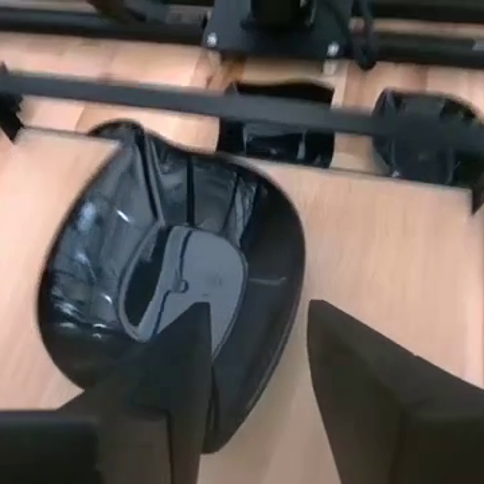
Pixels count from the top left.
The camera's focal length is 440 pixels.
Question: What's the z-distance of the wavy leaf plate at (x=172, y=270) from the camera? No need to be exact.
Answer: 0.15 meters

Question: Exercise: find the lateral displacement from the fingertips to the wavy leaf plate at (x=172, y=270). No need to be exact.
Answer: Left 0.03 meters

